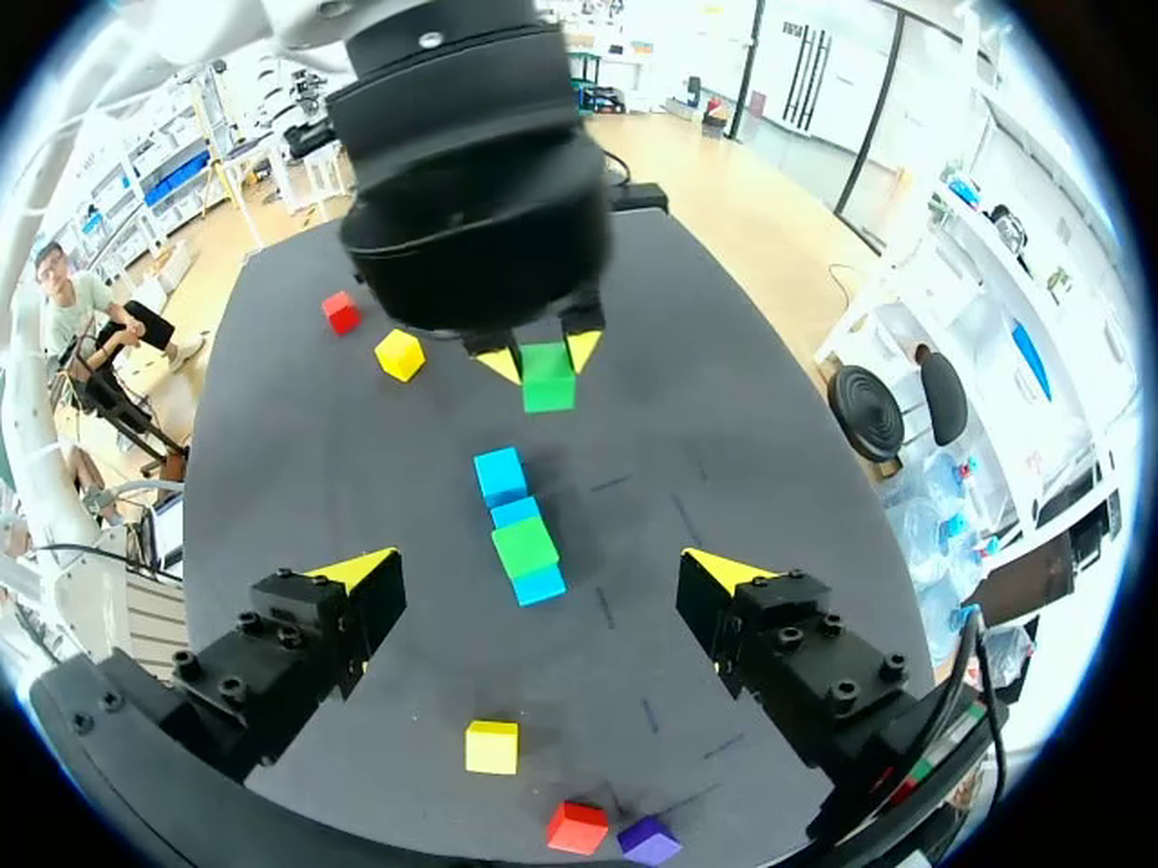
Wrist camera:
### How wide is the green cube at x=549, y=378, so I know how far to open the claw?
I'd put it at 2.9 centimeters.

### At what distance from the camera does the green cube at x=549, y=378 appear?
Roughly 21.8 centimeters.

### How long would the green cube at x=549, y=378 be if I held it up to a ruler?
Somewhere around 4.1 centimeters.

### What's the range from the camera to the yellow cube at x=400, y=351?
30.9 centimeters from the camera.

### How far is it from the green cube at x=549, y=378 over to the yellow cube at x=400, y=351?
approx 16.2 centimeters

